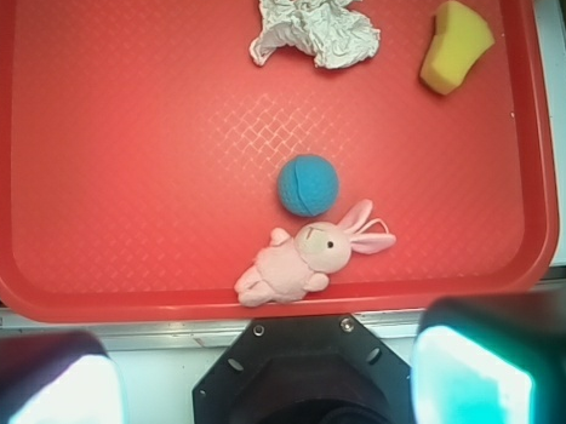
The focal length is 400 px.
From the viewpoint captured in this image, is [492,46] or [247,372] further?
[492,46]

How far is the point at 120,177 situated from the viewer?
0.919ft

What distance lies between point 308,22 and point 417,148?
117 mm

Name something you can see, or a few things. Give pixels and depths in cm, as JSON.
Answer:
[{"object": "green sponge", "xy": [455, 46], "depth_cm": 27.1}, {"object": "crumpled paper", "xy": [309, 27], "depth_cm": 26.6}]

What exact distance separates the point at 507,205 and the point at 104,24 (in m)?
0.327

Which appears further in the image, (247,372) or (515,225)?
(515,225)

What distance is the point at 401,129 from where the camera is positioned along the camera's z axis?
29.3 cm

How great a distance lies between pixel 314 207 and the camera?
25.6 cm

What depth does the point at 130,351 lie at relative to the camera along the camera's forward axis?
273 mm

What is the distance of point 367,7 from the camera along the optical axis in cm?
29.8

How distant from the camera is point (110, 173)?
0.919 feet

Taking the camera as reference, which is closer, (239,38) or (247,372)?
(247,372)

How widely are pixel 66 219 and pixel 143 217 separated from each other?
0.056 metres

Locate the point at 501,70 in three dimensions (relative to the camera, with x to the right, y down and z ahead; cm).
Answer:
(16.7, -10.8, 30.1)

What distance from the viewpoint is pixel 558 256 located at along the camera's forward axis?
29.6 centimetres

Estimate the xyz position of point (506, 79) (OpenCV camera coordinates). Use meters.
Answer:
(0.170, -0.101, 0.300)

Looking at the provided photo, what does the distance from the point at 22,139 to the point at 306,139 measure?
206 millimetres

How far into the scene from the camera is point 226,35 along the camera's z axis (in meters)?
0.291
